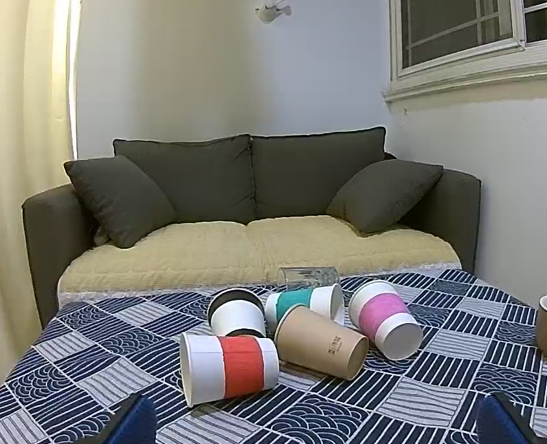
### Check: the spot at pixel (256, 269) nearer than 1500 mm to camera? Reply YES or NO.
YES

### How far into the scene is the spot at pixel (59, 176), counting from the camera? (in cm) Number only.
158.3

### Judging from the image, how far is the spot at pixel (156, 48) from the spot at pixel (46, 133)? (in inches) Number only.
22.8

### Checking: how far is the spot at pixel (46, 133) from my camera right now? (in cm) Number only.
146.1

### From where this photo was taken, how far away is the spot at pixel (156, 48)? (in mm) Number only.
1570

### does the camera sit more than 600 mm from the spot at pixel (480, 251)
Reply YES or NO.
YES

